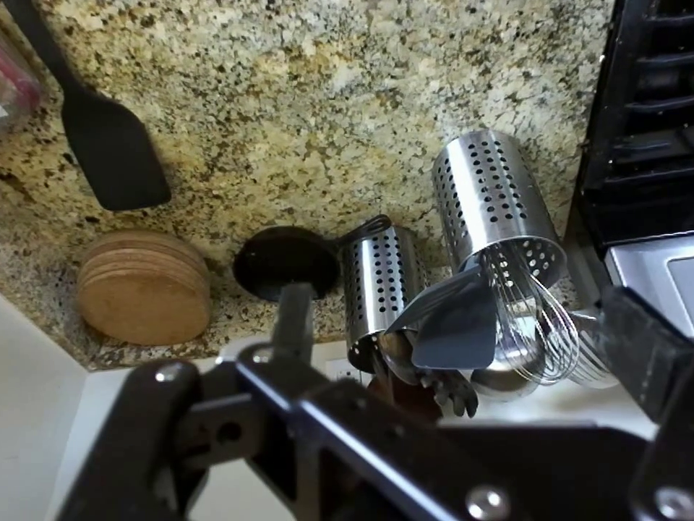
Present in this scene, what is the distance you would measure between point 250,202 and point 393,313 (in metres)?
0.245

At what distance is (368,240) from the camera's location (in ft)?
2.434

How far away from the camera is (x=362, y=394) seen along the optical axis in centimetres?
9.5

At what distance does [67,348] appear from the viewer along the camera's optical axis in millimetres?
795

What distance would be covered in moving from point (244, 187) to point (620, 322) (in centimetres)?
60.3

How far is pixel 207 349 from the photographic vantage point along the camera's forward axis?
32.31 inches

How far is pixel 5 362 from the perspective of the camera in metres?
0.682

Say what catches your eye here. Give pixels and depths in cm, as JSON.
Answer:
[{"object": "utensil holder", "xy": [491, 192], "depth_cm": 57.5}, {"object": "black spatula", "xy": [113, 147], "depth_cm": 62.7}]

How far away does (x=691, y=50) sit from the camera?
1.835 feet

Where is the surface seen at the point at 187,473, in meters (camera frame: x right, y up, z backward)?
(-0.033, -0.044, -0.111)

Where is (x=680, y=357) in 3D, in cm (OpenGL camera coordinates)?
(7.8, -2.3, -12.2)

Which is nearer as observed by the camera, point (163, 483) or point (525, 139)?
point (163, 483)

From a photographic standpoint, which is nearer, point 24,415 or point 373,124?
point 373,124

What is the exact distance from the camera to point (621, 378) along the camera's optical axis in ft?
0.477

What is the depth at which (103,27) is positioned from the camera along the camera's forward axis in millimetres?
534

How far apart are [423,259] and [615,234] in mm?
271

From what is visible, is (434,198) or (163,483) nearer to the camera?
(163,483)

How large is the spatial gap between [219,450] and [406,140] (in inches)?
22.68
